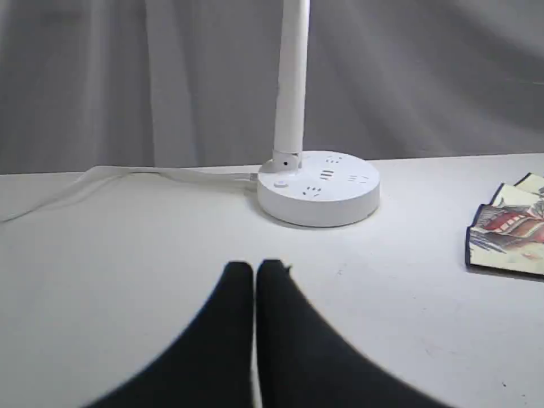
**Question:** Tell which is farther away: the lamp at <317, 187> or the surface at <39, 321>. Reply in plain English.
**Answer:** Between the lamp at <317, 187> and the surface at <39, 321>, the one lying at greater depth is the lamp at <317, 187>.

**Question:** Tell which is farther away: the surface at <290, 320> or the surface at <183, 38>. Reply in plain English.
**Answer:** Between the surface at <290, 320> and the surface at <183, 38>, the one lying at greater depth is the surface at <183, 38>.

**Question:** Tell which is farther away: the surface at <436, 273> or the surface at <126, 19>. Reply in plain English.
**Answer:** Between the surface at <436, 273> and the surface at <126, 19>, the one lying at greater depth is the surface at <126, 19>.

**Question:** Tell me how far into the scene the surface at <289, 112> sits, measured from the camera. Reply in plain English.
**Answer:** The camera is separated from the surface at <289, 112> by 0.568 m.

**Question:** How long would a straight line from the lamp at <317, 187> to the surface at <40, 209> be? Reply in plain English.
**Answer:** Measured in 3D, the distance from the lamp at <317, 187> to the surface at <40, 209> is 0.328 m.

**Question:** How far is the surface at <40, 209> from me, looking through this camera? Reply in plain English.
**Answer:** Along the camera's viewing axis, the surface at <40, 209> is 0.598 m out.

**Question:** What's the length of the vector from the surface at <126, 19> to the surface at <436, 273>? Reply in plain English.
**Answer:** The distance separating the surface at <126, 19> and the surface at <436, 273> is roughly 1.078 m.

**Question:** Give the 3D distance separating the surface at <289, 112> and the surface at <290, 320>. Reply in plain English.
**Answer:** The real-world distance between the surface at <289, 112> and the surface at <290, 320> is approximately 0.495 m.

